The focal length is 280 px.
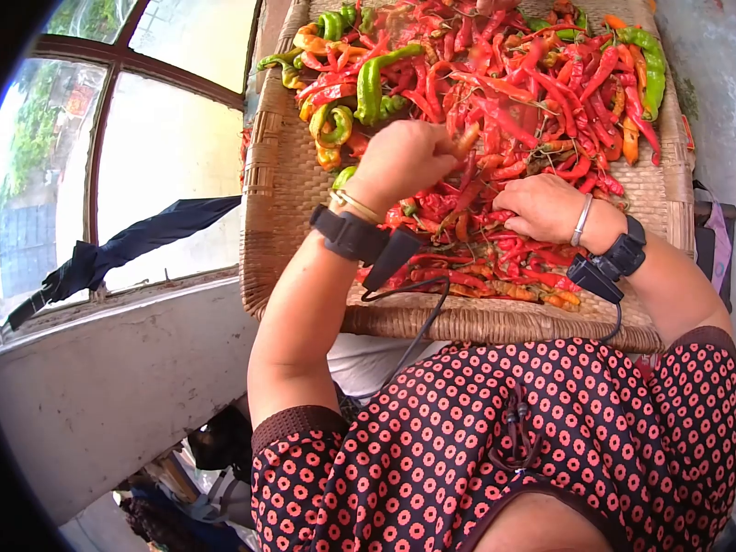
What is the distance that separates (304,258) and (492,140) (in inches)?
10.33

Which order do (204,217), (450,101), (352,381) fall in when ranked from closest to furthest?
(450,101)
(352,381)
(204,217)

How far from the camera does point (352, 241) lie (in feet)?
0.781

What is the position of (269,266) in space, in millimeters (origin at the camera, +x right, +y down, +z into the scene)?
(-126, -11, 348)

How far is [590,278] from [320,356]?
283mm

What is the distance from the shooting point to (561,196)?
0.217 m

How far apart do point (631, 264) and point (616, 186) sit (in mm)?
151

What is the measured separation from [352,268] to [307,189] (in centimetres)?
18.1

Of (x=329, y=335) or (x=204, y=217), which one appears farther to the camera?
(x=204, y=217)

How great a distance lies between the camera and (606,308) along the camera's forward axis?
0.282 m

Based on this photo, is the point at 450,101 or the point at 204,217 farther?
the point at 204,217

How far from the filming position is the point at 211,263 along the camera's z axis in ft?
2.503

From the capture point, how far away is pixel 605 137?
22.5 centimetres

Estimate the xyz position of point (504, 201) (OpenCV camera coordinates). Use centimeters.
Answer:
(14.6, -8.1, 27.3)

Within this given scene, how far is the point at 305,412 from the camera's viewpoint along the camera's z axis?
21.1 centimetres

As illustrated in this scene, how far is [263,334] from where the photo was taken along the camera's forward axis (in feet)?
0.815

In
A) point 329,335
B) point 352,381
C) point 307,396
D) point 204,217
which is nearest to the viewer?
point 307,396

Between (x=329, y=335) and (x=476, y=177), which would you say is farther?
(x=476, y=177)

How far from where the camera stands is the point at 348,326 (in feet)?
1.008

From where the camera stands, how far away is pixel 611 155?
244mm

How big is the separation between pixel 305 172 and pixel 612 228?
1.259 ft

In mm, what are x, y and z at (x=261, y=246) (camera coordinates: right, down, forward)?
(-137, -37, 343)

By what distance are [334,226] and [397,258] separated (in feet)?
0.228
